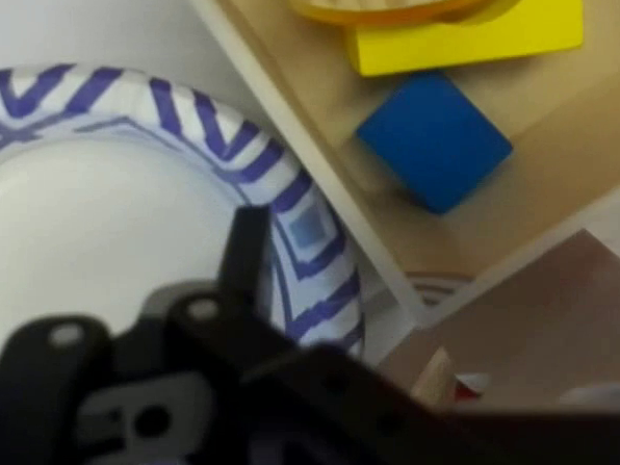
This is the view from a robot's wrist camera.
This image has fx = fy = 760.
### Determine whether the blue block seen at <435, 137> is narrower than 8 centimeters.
Yes.

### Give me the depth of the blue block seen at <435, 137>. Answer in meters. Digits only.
0.206

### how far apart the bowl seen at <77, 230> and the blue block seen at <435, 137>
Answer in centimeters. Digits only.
10.6

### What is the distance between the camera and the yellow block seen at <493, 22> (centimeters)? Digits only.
19.7

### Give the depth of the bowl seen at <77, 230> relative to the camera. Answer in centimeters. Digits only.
22.1

